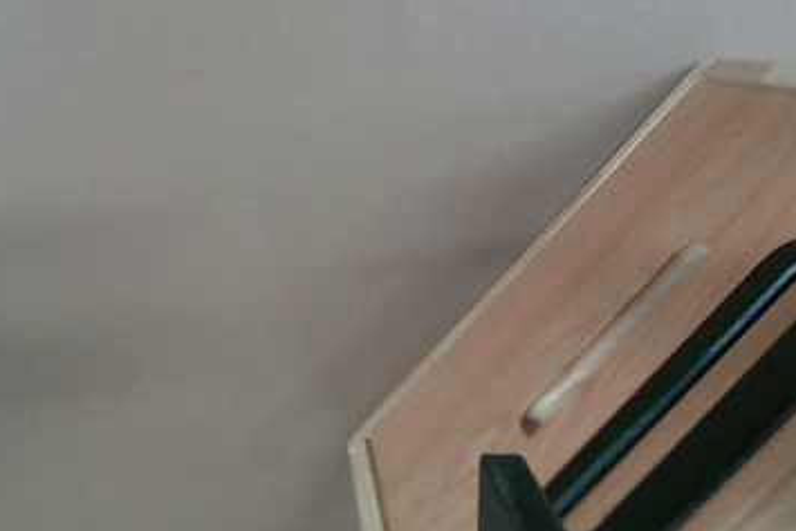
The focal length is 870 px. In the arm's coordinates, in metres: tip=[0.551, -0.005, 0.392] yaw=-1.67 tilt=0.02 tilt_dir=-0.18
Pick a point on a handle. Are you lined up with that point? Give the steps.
Handle: at (772, 386)
Where the gripper would land: (258, 150)
Error right in the image: about 0.182 m
Error up in the image: about -0.047 m
Image right, in the arm's axes = (cos(yaw), sin(yaw)) = (cos(-1.67), sin(-1.67)) = (-0.099, -0.995)
Image up, in the arm's axes = (-sin(yaw), cos(yaw)) = (0.995, -0.099)
Move = error right * image right + error up * image up = 0.182 * (-0.099, -0.995) + (-0.047) * (0.995, -0.099) = (-0.065, -0.176) m
Goal = tip + move = (0.551, -0.005) + (-0.065, -0.176) = (0.486, -0.181) m
Distance to move = sqrt((-0.065)^2 + (-0.176)^2) = 0.188 m
Lined up (within 0.02 m)? 0.188 >= 0.02, so no
